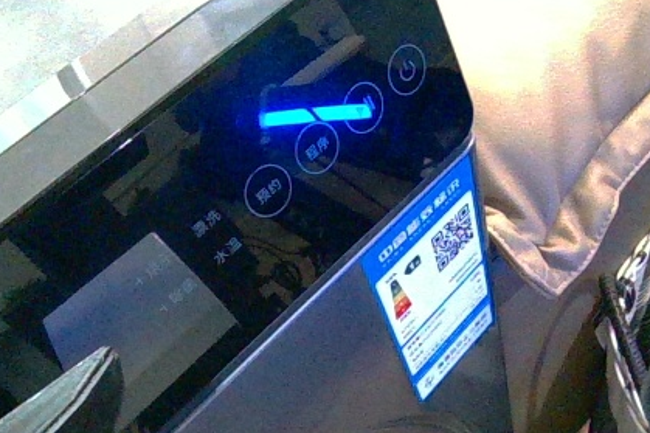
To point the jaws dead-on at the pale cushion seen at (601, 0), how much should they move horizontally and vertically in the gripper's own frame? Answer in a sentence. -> Translate 6.4 in to the right and 0.6 in up.
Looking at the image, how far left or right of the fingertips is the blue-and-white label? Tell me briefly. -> 1.5 in to the right.
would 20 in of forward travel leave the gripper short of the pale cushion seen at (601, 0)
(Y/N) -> N
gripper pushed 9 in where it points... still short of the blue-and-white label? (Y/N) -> N
